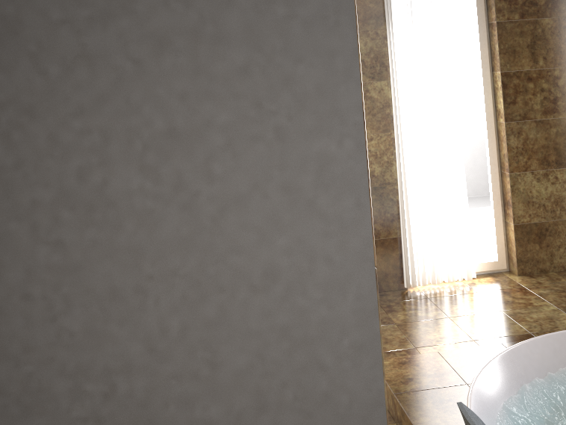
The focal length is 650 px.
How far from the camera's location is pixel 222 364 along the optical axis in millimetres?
550

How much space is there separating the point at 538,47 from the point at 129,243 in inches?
181

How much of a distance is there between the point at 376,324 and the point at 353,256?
0.19 ft

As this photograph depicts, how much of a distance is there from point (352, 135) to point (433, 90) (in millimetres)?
4100

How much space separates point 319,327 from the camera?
1.83 ft

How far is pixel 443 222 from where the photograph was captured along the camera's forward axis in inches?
182

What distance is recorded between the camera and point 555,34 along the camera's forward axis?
452 centimetres

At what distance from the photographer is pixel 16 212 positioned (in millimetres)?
501

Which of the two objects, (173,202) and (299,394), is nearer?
(173,202)

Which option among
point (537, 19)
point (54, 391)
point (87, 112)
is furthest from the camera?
point (537, 19)

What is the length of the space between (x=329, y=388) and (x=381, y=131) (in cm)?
402

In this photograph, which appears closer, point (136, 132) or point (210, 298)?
point (136, 132)

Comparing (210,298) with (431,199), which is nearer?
(210,298)

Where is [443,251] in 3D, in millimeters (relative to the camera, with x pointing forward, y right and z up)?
(4672, 1096, -245)

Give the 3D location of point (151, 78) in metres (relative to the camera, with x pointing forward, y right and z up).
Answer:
(0.49, -0.10, 0.10)

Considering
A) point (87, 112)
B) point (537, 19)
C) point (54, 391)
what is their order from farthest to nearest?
point (537, 19) > point (54, 391) > point (87, 112)

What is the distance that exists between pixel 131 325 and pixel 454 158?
428 cm

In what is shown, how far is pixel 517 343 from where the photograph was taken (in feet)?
11.6

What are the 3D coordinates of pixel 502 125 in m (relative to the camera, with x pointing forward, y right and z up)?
(4.64, 1.56, 0.61)

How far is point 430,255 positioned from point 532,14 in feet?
6.04

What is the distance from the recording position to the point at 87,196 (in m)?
0.51

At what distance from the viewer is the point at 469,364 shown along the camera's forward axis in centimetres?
336

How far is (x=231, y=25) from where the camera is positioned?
1.62 ft
